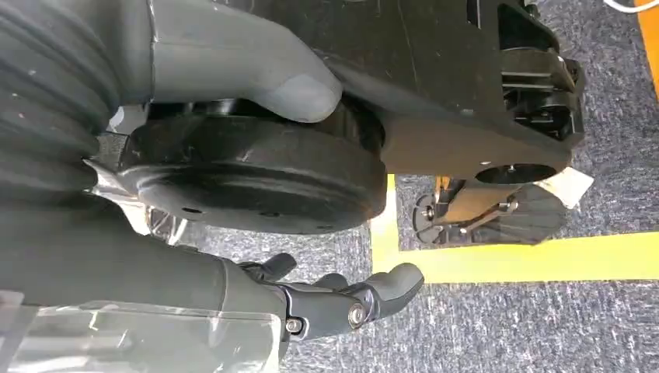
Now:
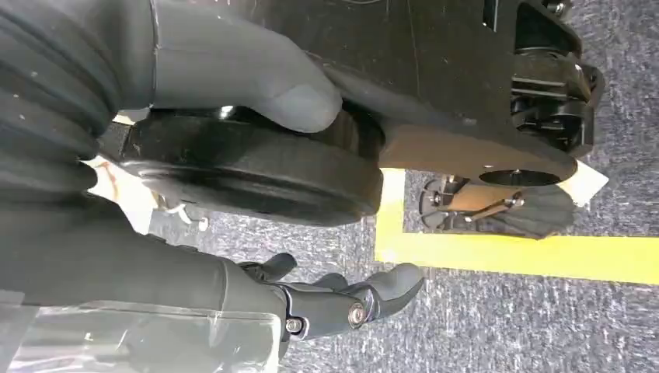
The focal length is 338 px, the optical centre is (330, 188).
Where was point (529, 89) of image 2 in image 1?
[518, 83]
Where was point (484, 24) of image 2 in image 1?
[469, 22]
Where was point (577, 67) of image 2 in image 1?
[560, 58]
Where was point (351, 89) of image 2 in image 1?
[350, 82]
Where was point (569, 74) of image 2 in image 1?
[553, 65]
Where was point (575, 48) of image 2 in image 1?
[553, 45]
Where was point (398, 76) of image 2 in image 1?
[394, 68]
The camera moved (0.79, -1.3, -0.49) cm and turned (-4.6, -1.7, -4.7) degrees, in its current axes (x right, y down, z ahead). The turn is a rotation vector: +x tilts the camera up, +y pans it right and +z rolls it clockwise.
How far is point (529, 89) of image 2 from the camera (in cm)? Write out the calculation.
In image 1: (518, 83)
Lens distortion: small
Corrected for the turn = (518, 83) rotated by (4.6, 1.7, 4.7) degrees = (546, 67)
Shift in y = 67 - 89 = -22 px
Pixels from centre = 67 - 188 = -121 px
Depth = (focal length × move down - pixels from centre × move ahead) / shift = (338 × (-1.3) - (-121) × (-0.49)) / (-22) = (-439.4 - 59.29) / (-22) = -498.69 / (-22) = 22.7 cm
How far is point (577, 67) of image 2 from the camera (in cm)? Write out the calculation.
In image 1: (560, 58)
Lens distortion: small
Corrected for the turn = (560, 58) rotated by (4.6, 1.7, 4.7) degrees = (595, 44)
Shift in y = 44 - 67 = -23 px
Pixels from centre = 44 - 188 = -144 px
Depth = (focal length × move down - pixels from centre × move ahead) / shift = (338 × (-1.3) - (-144) × (-0.49)) / (-23) = (-439.4 - 70.56) / (-23) = -509.96 / (-23) = 22.2 cm
